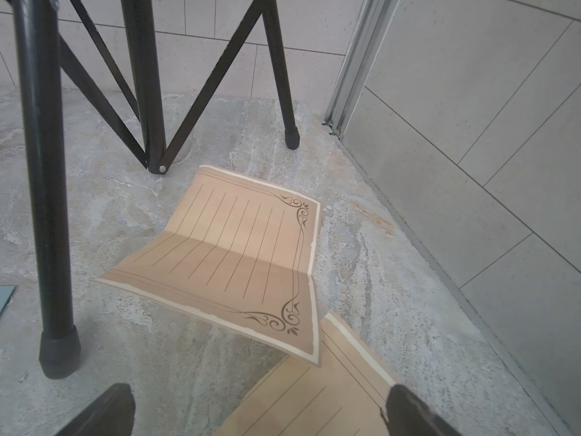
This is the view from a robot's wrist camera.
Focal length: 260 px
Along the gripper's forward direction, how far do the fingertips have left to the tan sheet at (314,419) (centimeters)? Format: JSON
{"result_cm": 3.3}
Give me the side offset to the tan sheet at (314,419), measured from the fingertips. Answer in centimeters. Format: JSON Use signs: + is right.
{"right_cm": 3.4}
